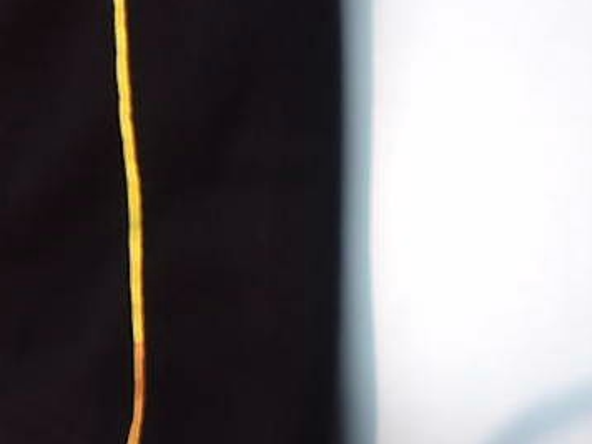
Prompt: Point x=446, y=39 and point x=24, y=396: which is further from the camera?
Response: point x=24, y=396

Prompt: dist point x=24, y=396 to point x=173, y=240? Use centimeters. Number only.
Response: 6

Prompt: does point x=115, y=399 sit closer to the lens than point x=250, y=97 does
Write 1 for yes and 0 for no.
Response: 0

Prompt: Based on this photo, what's the distance between point x=115, y=399 and point x=426, y=408? Use centimeters. Number only.
Response: 6

Prompt: the depth at point x=330, y=416? Use centimeters. Number only.
Response: 11

